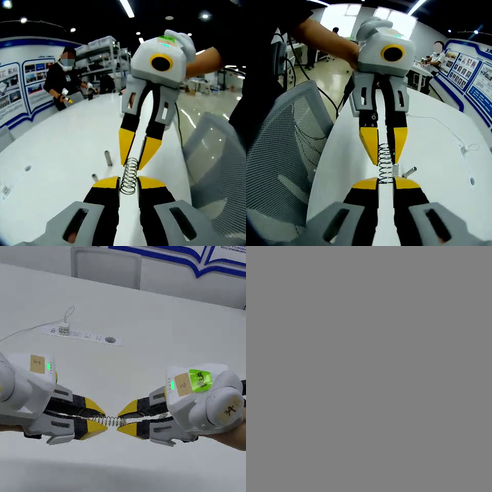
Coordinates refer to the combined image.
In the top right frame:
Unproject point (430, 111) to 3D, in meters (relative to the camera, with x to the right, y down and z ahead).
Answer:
(0.366, -0.073, 0.569)

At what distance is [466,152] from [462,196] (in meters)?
0.273

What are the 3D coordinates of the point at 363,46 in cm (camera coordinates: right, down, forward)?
(-1.1, -9.6, 11.1)

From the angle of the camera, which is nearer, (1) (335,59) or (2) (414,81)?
(2) (414,81)

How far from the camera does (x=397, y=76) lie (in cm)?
15.2

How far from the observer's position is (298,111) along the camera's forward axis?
0.237 m

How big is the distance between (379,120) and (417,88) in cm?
228.7

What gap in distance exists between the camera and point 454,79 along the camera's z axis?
2346 millimetres

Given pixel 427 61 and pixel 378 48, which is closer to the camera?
pixel 378 48

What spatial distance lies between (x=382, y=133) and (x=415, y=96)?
457mm

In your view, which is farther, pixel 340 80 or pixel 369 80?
pixel 340 80

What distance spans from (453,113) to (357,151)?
82.3cm

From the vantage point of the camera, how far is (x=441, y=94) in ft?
9.846

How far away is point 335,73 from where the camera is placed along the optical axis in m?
2.535

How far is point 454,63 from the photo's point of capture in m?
2.338

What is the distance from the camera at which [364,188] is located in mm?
78

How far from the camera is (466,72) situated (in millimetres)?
1830
